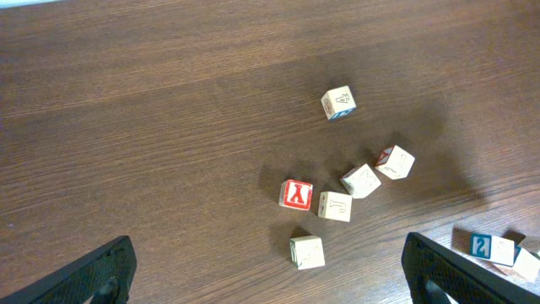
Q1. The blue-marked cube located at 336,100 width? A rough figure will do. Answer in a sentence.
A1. I'd say 37 millimeters.

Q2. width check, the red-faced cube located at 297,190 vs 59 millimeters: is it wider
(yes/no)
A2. No.

